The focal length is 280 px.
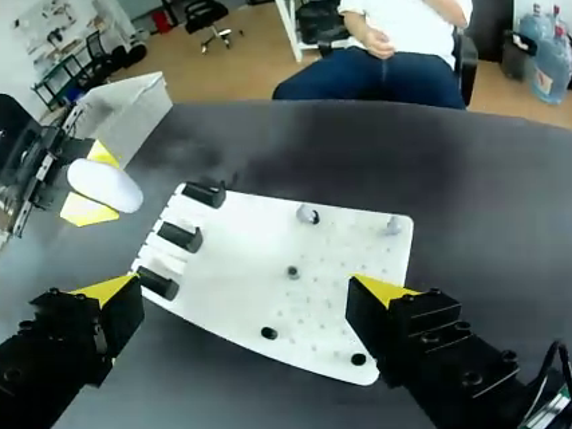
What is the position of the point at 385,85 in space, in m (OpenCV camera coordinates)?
(0.320, -0.390, 0.782)

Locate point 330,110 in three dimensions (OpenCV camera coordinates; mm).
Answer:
(66, -147, 387)

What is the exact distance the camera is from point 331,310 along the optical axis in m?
0.236

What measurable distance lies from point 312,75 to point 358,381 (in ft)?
2.801

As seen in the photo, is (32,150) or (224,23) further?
(224,23)

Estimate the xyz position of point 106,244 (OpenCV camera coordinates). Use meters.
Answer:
(-0.264, 0.052, 0.362)

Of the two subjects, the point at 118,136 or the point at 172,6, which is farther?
the point at 172,6

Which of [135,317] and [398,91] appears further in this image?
[398,91]

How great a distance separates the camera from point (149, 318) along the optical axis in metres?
0.281

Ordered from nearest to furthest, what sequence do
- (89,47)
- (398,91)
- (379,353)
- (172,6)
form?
(379,353), (398,91), (89,47), (172,6)

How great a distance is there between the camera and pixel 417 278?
23.4 centimetres

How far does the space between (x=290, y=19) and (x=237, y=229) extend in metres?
1.872

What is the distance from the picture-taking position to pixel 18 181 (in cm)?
16.0

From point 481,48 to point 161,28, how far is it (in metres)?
4.376

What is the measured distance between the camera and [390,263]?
0.800 feet

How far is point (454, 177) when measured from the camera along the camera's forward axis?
0.273 metres

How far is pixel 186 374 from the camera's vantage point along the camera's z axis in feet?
0.775

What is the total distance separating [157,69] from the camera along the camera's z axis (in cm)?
273.4

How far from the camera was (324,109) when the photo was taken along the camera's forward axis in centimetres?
39.1

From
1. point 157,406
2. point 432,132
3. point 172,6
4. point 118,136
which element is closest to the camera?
point 157,406

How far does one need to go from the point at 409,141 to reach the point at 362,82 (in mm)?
582

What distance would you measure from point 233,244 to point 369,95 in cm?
72.6

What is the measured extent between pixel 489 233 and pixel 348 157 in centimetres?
18.7
